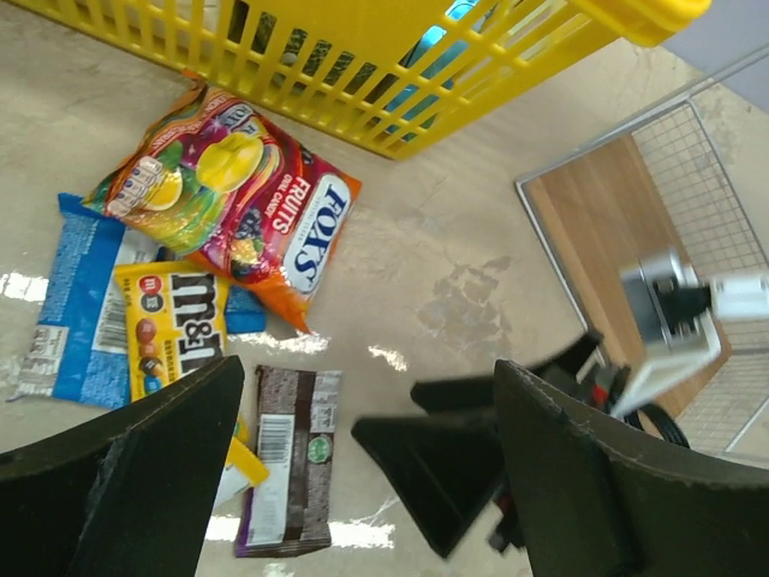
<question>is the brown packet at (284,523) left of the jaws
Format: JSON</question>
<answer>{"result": true}</answer>
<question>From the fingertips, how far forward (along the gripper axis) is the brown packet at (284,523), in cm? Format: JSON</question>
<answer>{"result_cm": 0.9}</answer>
